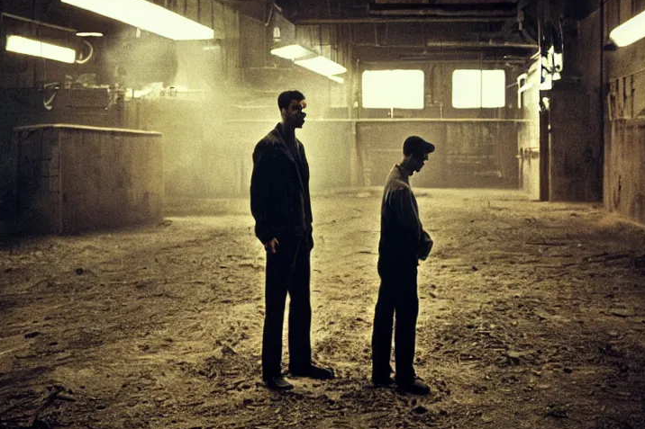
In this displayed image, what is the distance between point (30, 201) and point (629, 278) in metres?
10.9

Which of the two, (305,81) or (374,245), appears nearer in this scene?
(374,245)

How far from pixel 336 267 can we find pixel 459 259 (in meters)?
1.99

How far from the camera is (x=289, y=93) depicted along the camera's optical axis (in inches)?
179

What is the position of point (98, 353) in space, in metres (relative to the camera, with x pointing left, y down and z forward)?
(1.98, 1.23, 5.21)

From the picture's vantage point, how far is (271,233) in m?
4.34

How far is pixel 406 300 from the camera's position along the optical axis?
4.29m

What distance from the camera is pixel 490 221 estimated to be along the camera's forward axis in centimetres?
1262

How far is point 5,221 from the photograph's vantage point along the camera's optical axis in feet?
42.2

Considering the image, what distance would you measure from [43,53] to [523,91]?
16.1 m

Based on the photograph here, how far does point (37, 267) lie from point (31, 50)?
20.3ft

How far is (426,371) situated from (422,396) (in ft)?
1.76

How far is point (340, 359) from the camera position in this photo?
5.12m

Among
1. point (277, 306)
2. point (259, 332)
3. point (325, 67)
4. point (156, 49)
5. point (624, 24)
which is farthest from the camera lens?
point (156, 49)

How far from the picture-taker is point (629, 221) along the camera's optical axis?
1199cm

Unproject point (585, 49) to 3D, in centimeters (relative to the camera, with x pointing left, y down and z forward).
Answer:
(-690, -432, 1521)

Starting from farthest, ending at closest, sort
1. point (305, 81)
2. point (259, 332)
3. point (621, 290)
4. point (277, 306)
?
point (305, 81)
point (621, 290)
point (259, 332)
point (277, 306)

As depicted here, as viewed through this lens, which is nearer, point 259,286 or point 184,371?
point 184,371

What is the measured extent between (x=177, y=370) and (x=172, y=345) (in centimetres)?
68

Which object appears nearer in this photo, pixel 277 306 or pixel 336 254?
pixel 277 306

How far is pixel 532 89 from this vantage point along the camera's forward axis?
19698 millimetres

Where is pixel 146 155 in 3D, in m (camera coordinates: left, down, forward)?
(4.16, -1.41, 13.90)

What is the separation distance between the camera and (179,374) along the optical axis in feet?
15.5
